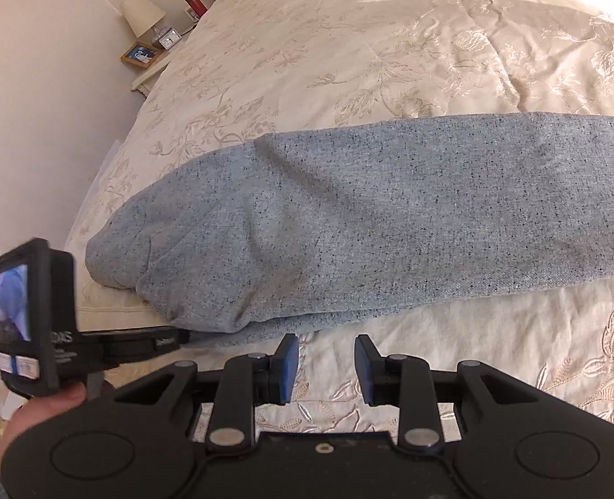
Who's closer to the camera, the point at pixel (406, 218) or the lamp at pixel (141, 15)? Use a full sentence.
Of the point at pixel (406, 218) and the lamp at pixel (141, 15), the shallower in depth is the point at pixel (406, 218).
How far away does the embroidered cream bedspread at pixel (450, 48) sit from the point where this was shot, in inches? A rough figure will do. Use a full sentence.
The distance from the camera to the embroidered cream bedspread at pixel (450, 48) is 13 inches.
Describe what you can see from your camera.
A long piece of grey-blue speckled fabric is laid across a cream bedspread with a floral pattern. My black gripper is at the bottom of the view, and a hand is at the left edge near a black device with a screen. In the top left corner there is a lamp and a framed picture beside the bed.
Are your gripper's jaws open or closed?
My gripper's jaws are open, with a gap between them.
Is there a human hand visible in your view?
Yes, part of a hand is visible at the left edge.
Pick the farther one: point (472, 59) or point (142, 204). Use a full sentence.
Of the two, point (472, 59) and point (142, 204), the farther is point (142, 204).
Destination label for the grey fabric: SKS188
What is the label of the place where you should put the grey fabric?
The grey fabric should go to the place labelled SKS188.
